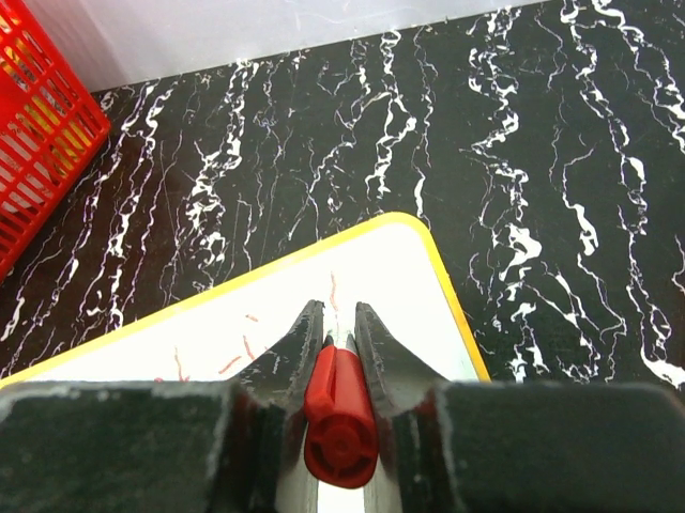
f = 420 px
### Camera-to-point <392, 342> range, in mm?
104

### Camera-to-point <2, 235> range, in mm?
497

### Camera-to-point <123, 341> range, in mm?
238

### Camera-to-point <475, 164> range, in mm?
426

